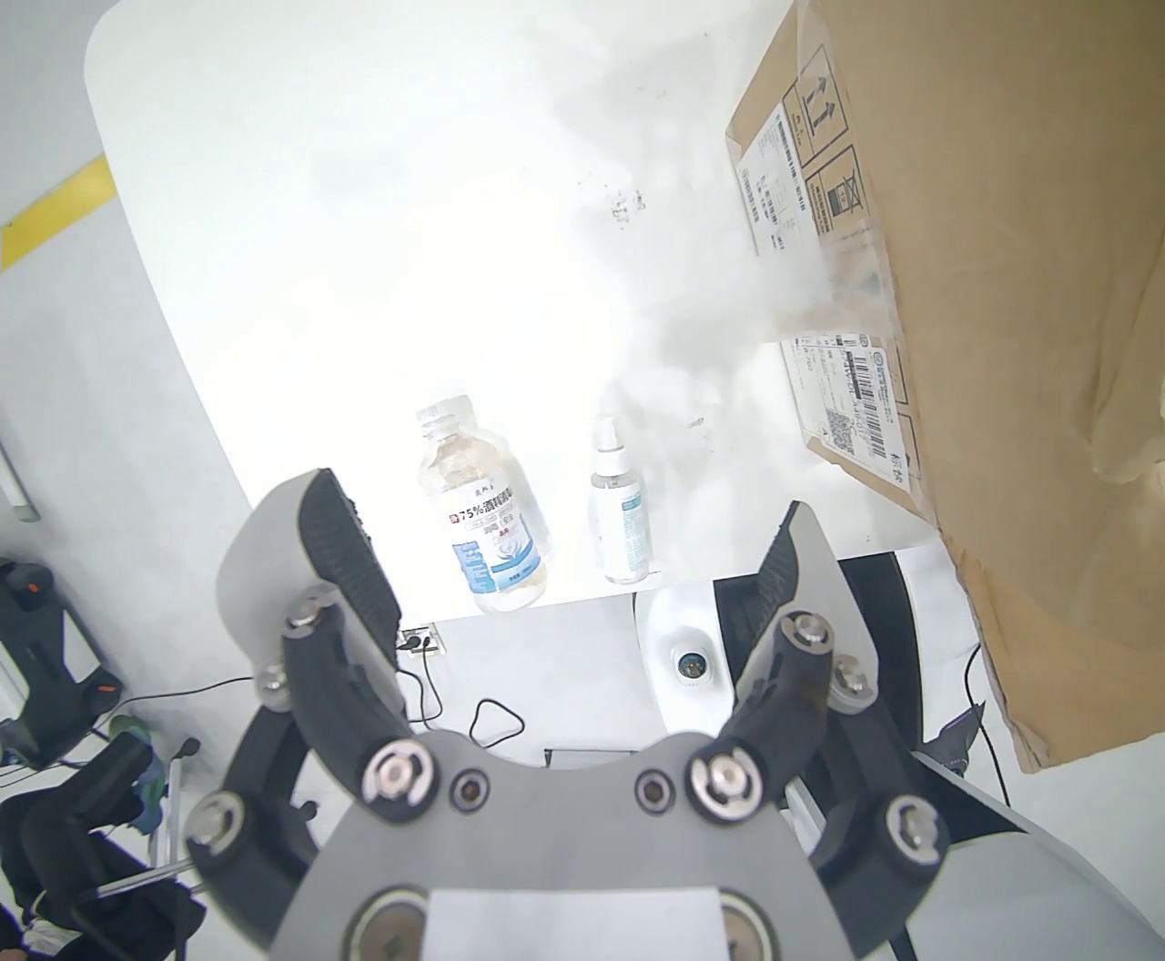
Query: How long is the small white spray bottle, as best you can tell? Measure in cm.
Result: 13.9
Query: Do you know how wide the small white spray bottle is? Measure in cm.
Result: 3.8
